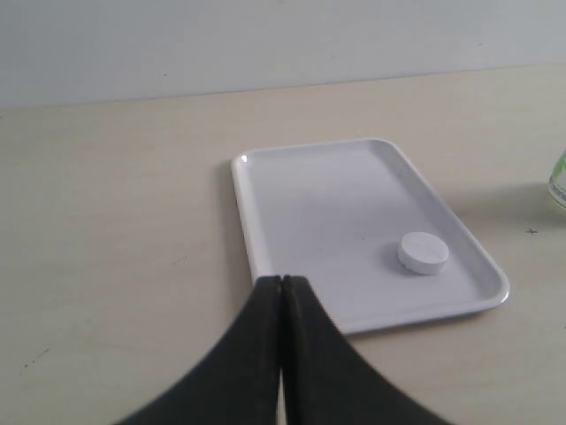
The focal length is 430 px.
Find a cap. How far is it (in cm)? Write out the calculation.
Position in the image: (424, 252)
Opposite edges: (400, 243), (444, 262)
Apparent size = √((444 - 400)² + (262 - 243)²) = 48 px
Physical size ≈ 3.8 cm
Distance from the camera = focal length × physical size / apparent size = 430 × 3.8 / 48 = 34.0 cm
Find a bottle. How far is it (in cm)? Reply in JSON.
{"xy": [559, 181], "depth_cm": 42.8}
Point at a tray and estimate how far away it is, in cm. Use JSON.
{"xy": [301, 186], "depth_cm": 46.7}
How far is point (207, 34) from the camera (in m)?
0.620
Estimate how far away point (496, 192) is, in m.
0.458
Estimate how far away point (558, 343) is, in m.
0.309
